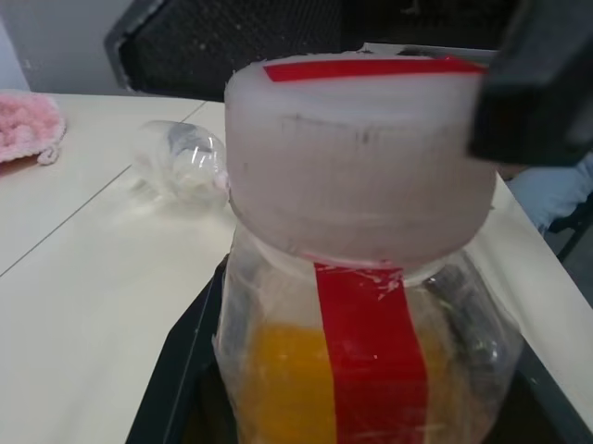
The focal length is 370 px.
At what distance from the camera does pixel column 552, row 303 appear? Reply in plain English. The camera sees pixel column 552, row 303 at a depth of 0.236 m.
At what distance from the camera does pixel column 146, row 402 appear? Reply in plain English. The camera sees pixel column 146, row 402 at a depth of 0.057 m.
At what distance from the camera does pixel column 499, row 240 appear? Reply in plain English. The camera sees pixel column 499, row 240 at a depth of 0.290 m.
